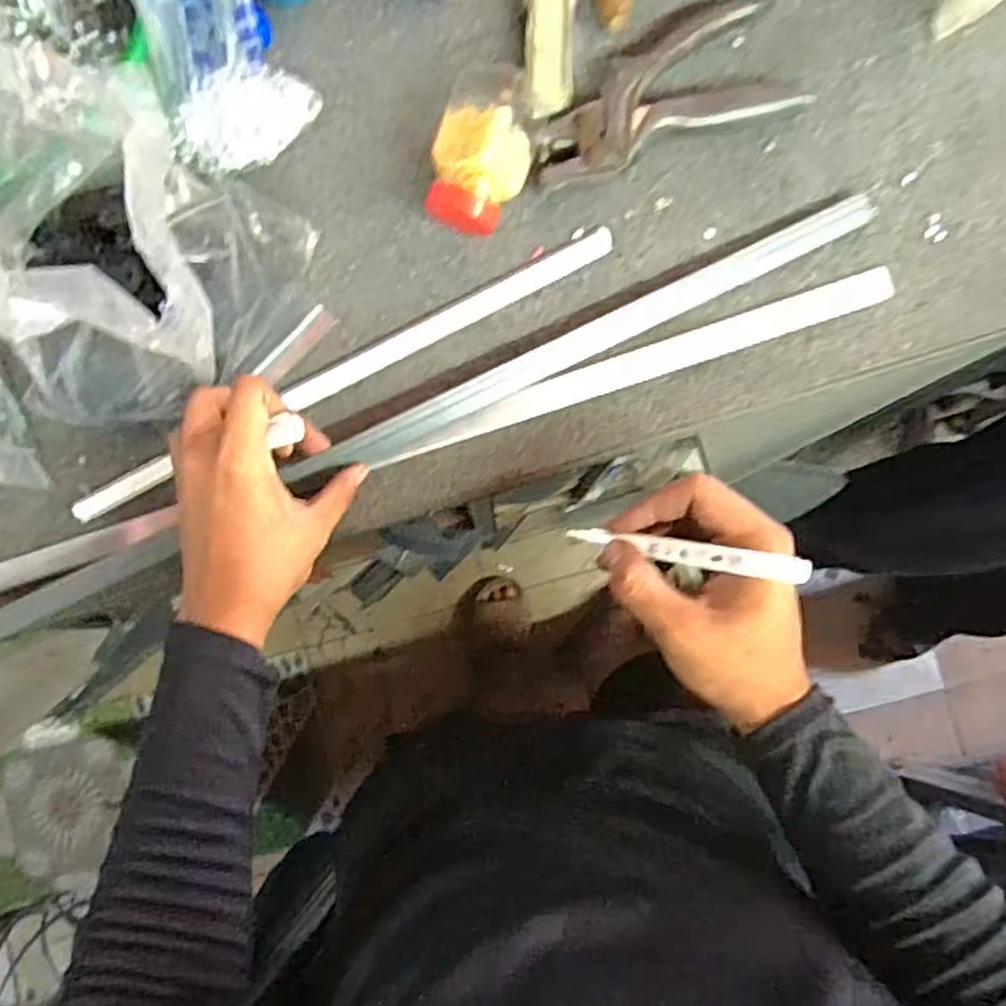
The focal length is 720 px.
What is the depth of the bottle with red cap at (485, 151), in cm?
46.0
